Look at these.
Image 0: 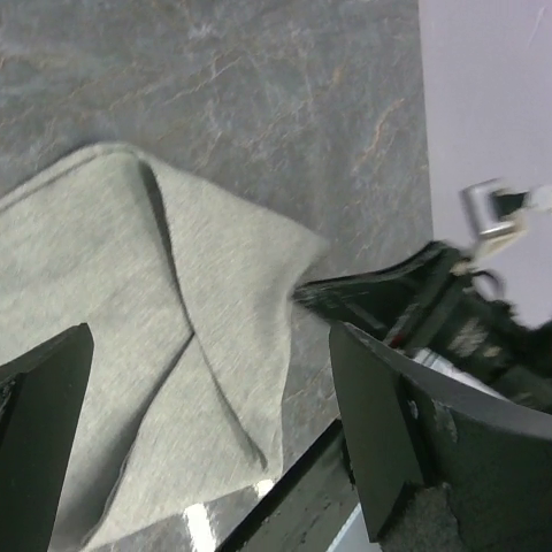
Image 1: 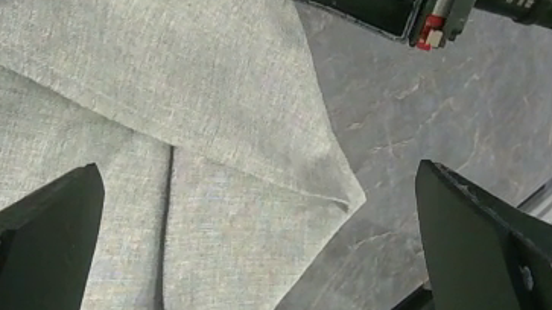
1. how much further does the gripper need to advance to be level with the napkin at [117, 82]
0.108 meters
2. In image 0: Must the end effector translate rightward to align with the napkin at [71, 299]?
Nope
